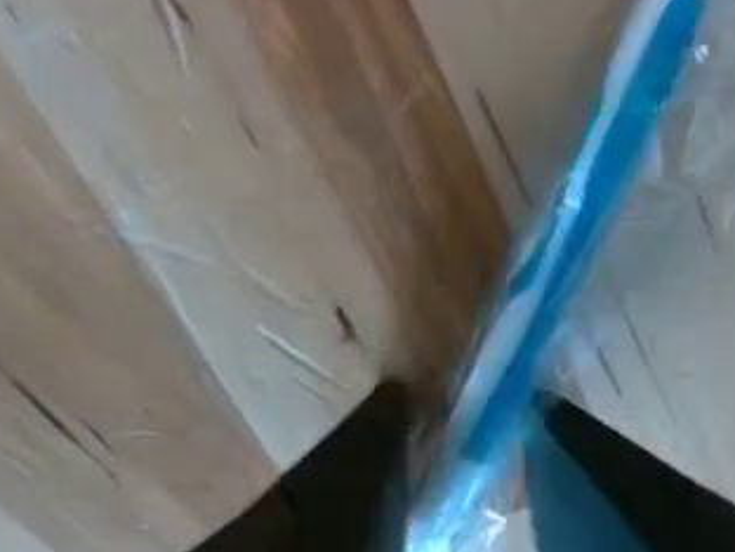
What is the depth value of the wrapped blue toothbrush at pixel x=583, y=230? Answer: approximately 8.9 cm
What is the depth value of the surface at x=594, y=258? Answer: approximately 9.0 cm
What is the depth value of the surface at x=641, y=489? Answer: approximately 7.3 cm
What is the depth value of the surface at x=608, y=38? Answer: approximately 8.4 cm
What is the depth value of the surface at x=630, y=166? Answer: approximately 8.8 cm
